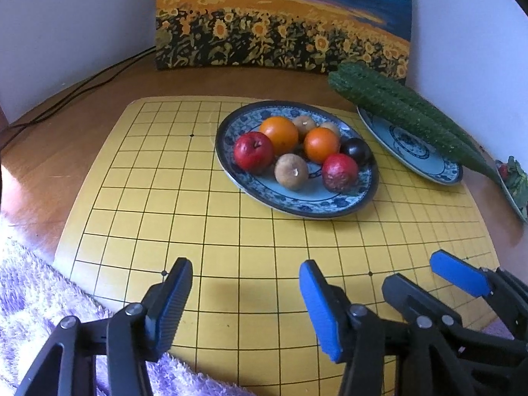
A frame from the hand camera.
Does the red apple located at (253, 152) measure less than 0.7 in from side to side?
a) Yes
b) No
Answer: b
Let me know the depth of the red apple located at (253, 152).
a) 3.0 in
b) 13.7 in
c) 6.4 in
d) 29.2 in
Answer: c
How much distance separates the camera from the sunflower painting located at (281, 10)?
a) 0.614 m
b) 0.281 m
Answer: b
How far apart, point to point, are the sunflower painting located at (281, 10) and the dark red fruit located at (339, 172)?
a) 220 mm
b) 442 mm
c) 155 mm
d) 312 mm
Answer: d
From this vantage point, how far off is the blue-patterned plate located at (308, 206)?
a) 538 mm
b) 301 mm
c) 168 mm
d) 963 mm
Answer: c
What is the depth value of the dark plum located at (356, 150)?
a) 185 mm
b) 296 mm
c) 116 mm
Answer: a
